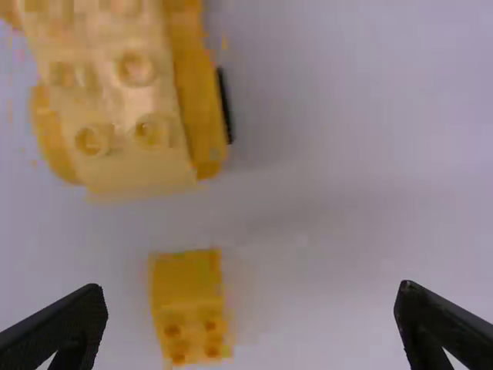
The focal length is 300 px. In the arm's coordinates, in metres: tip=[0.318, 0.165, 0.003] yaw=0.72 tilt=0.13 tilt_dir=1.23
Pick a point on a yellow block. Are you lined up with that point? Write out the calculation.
Yellow block: at (187, 308)
Spot straight below the gripper: (239, 234)
Error right in the image ~ -0.022 m
Error up in the image ~ -0.018 m
Image right, in the arm's axes = (cos(yaw), sin(yaw)) = (cos(0.72), sin(0.72)) = (0.752, 0.659)
Image up, in the arm's axes = (-sin(yaw), cos(yaw)) = (-0.659, 0.752)
Move = error right * image right + error up * image up = -0.022 * (0.752, 0.659) + (-0.018) * (-0.659, 0.752) = (-0.005, -0.028) m
Goal = tip + move = (0.318, 0.165) + (-0.005, -0.028) = (0.313, 0.137) m
Length of the move = sqrt((-0.005)**2 + (-0.028)**2) = 0.028 m
Lined up (within 0.02 m)? 0.028 >= 0.02, so no
